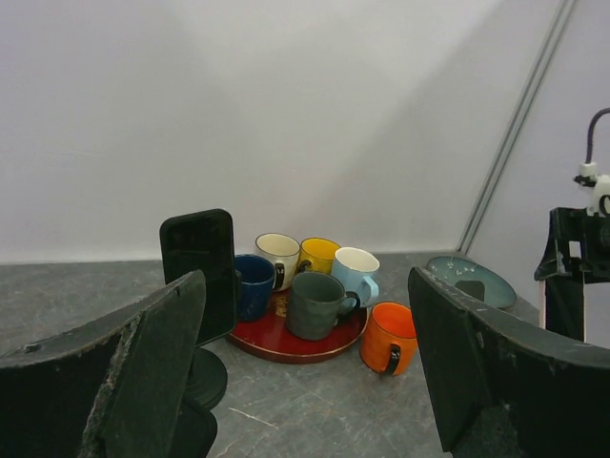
In an image editor, if I drag the gripper horizontally until it overlaps the phone at (195, 239), which direction, right or left, do I drag?

left

If the phone at (195, 239) were slid sideways to the farther side edge of the photo, which edge would it reach, left or right?

right

